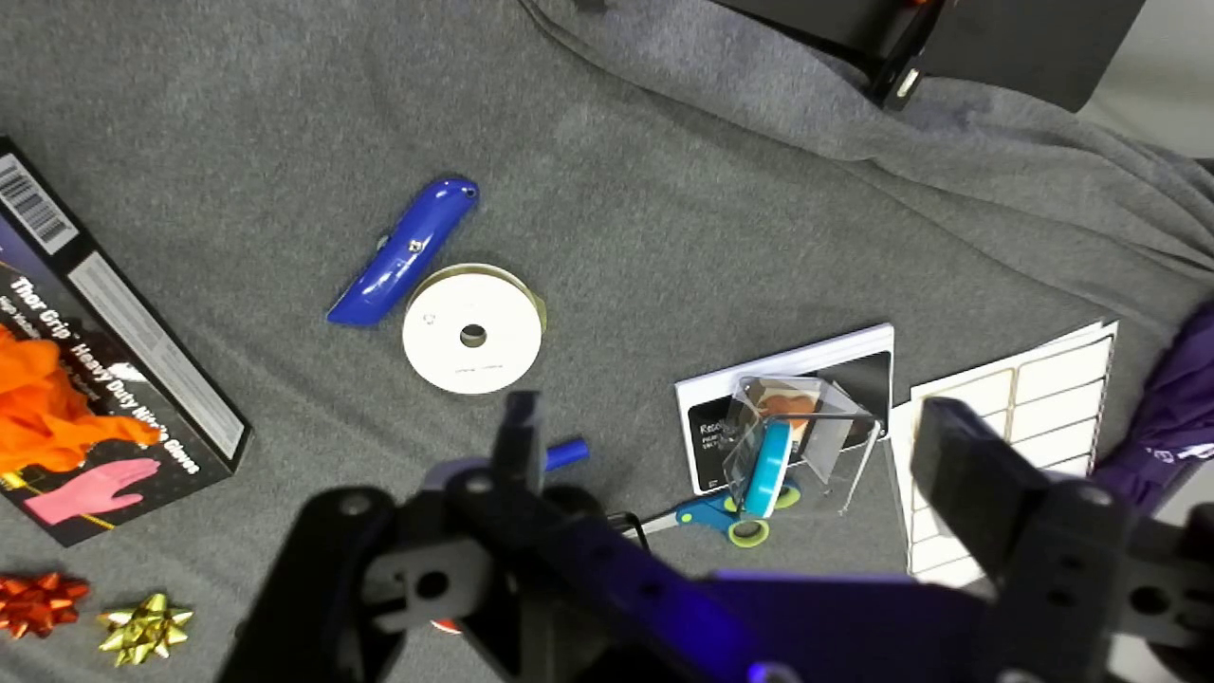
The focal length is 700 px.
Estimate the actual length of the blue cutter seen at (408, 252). It comes to about 0.136 meters.
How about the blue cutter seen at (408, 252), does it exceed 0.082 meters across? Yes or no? no
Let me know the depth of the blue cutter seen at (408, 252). The blue cutter seen at (408, 252) sits about 0.485 meters away.
